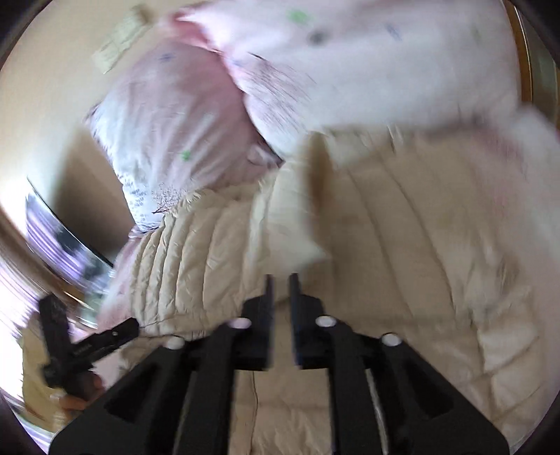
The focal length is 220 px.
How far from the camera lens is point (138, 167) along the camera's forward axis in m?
0.351

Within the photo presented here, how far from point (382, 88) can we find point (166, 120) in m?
0.330

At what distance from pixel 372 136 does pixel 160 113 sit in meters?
0.335

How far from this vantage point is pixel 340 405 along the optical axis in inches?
1.63

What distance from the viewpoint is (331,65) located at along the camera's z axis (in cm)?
19.4

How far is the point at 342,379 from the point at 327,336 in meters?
0.022

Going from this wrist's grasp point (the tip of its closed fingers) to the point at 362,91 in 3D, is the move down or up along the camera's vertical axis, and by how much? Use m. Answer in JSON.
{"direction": "up", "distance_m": 0.202}

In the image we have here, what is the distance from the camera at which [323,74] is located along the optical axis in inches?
8.12

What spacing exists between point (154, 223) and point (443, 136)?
1.825 ft

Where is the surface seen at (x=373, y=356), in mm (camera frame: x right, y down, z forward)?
(35, 47, 64)

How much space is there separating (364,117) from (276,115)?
121mm

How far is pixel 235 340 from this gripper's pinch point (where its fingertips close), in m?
0.061

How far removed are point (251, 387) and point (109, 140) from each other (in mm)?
508

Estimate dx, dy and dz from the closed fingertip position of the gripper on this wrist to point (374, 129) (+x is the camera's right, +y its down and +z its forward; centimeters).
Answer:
(12.3, -16.6, 11.1)

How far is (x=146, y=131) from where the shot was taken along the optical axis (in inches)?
12.10

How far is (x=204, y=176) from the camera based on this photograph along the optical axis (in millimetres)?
341

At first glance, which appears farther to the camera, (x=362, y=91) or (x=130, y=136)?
(x=130, y=136)

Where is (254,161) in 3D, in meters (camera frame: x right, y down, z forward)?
(-0.041, -0.114, 0.350)

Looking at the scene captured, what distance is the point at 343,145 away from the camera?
0.259 m

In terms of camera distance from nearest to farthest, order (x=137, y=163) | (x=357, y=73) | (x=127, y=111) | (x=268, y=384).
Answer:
1. (x=268, y=384)
2. (x=357, y=73)
3. (x=127, y=111)
4. (x=137, y=163)

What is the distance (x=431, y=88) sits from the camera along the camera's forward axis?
0.167 metres

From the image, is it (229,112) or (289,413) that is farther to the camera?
(229,112)

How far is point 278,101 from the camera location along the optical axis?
25.5 centimetres

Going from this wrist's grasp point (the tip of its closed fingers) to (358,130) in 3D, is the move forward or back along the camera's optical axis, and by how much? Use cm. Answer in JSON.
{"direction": "forward", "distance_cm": 11.8}

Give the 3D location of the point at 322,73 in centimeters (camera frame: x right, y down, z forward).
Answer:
(5.2, -18.7, 20.6)

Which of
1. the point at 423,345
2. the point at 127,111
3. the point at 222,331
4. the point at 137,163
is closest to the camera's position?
the point at 222,331

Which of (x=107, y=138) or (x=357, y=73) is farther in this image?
(x=107, y=138)
